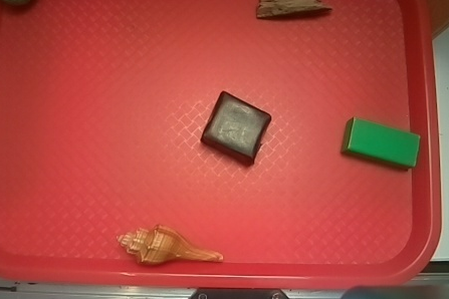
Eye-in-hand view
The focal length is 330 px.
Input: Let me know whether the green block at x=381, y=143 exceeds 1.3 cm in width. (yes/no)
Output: Yes.
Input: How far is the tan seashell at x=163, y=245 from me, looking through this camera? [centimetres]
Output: About 26.0 cm.
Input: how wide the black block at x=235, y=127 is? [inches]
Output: About 1.8 in.
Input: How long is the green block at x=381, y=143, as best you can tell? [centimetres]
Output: About 6.4 cm.
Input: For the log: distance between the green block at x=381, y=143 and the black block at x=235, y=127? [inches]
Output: About 4.9 in.
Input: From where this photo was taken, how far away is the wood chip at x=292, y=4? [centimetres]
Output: About 29.0 cm.
